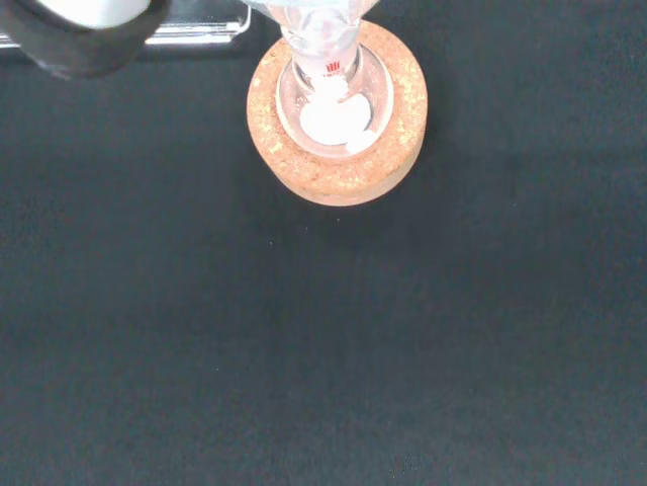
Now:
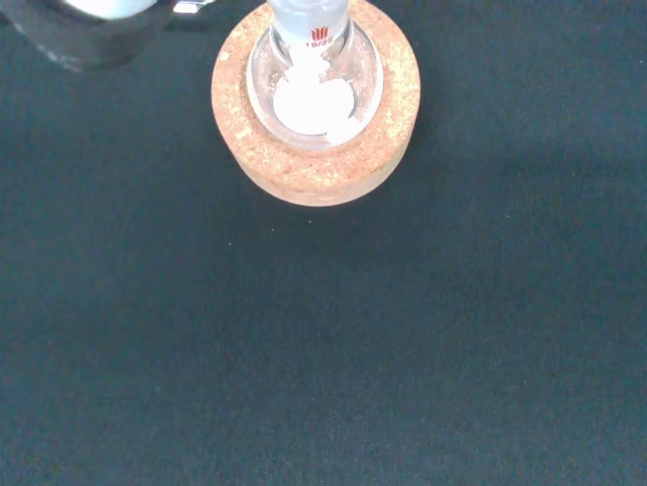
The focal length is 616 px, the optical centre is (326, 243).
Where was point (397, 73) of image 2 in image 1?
[406, 86]
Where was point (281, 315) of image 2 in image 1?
[318, 302]
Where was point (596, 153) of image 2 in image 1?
[594, 143]
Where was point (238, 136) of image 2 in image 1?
[271, 150]
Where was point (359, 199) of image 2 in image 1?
[379, 198]
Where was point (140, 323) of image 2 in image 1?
[199, 315]
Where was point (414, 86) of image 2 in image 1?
[422, 97]
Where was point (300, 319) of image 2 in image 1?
[334, 305]
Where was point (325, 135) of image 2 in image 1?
[345, 144]
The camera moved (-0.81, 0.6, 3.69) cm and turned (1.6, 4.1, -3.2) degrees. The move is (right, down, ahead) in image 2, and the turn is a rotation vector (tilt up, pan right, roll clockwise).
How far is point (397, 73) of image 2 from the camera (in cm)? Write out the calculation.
In image 1: (406, 86)
Lens distortion: small
Corrected for the turn = (406, 86) rotated by (-1.6, -4.1, 3.2) degrees = (369, 109)
Disparity in y = 109 - 73 = 36 px
Pixels from centre = 109 - 243 = -134 px
Depth = (focal length · move down - pixels from centre · move ahead) / disparity = (616 · 0.6 - (-134) · 3.69) / 36 = (369.6 - (-494.46)) / 36 = 864.06 / 36 = 24.0 cm
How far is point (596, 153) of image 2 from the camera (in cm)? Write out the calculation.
In image 1: (594, 143)
Lens distortion: small
Corrected for the turn = (594, 143) rotated by (-1.6, -4.1, 3.2) degrees = (547, 177)
Disparity in x = 547 - 596 = -49 px
Pixels from centre = 547 - 326 = 221 px
Depth = (focal length · move right - pixels from centre · move ahead) / disparity = (616 · (-0.81) - 221 · 3.69) / (-49) = (-498.96 - 815.49) / (-49) = -1314.45 / (-49) = 26.8 cm
